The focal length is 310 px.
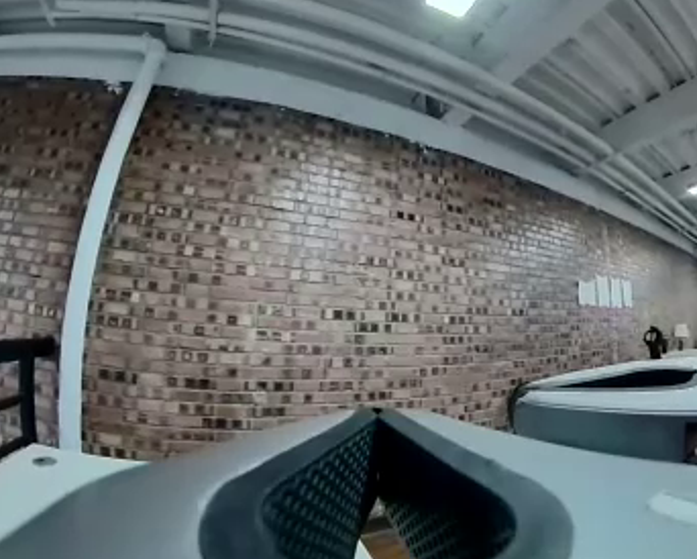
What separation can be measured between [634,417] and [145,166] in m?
1.845

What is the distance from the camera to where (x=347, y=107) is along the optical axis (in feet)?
5.910

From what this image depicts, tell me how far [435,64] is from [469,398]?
2.107m

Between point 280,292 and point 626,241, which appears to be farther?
point 626,241

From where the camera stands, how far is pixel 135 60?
54.86 inches

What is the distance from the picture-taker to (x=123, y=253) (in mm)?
1312

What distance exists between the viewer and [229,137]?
5.078ft

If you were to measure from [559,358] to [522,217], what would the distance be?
3.866ft

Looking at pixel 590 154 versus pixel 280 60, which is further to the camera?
pixel 590 154

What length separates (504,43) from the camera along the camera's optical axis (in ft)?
4.697

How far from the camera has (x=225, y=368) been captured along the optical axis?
4.584 ft

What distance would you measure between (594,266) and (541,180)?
3.352ft

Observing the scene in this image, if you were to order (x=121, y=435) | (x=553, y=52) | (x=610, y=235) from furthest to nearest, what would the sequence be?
(x=610, y=235), (x=553, y=52), (x=121, y=435)

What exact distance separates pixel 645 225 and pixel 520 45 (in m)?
3.560

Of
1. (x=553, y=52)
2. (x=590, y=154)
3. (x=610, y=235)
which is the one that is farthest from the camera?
(x=610, y=235)

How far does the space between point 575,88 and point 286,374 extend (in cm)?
294.1

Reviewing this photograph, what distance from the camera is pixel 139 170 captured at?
1.378 meters

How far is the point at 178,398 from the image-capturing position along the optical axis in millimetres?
1308

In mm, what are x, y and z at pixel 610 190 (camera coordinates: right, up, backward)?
(3065, 1029, -2803)

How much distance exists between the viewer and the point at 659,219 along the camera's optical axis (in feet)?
10.934

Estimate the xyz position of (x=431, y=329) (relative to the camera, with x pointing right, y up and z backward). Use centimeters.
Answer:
(48.4, -29.9, -176.6)

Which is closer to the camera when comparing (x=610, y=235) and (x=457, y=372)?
(x=457, y=372)

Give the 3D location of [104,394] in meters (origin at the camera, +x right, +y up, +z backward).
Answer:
(-1.121, -0.532, -1.202)
